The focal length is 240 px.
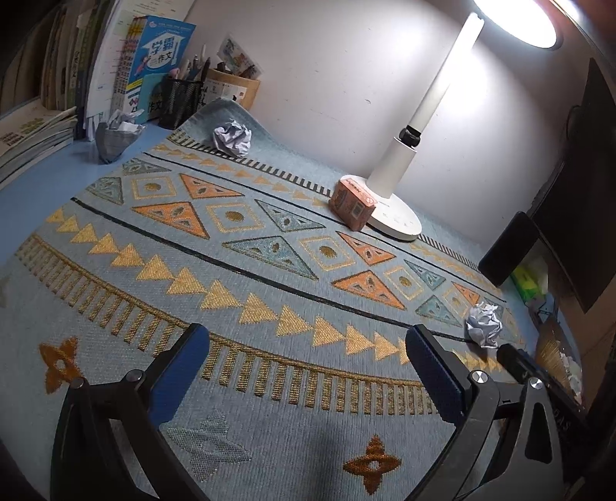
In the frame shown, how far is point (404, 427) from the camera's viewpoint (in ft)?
0.408

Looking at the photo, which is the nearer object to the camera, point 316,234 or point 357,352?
point 357,352

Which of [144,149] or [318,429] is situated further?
[144,149]

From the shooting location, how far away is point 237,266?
6.98 inches

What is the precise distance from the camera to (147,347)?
0.106m

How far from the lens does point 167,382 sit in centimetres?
6.4

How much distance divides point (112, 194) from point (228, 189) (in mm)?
131

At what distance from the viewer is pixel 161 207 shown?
0.189m

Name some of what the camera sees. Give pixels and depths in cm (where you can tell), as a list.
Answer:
- mesh pen holder [178, 100]
- grey crumpled wad [112, 138]
- small orange box [352, 202]: 27.4 cm

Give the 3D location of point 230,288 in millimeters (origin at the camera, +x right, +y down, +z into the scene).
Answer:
(-53, 22, 161)

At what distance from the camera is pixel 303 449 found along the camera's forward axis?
0.324 ft

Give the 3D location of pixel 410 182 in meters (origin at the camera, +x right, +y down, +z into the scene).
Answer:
(0.209, -0.148, 0.421)

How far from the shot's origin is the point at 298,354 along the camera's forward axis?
0.144 metres

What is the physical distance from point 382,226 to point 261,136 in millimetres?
252

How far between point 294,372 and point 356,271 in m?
0.126

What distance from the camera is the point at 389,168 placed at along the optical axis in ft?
1.128

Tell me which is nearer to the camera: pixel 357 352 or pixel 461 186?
pixel 357 352

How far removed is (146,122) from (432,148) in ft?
1.796
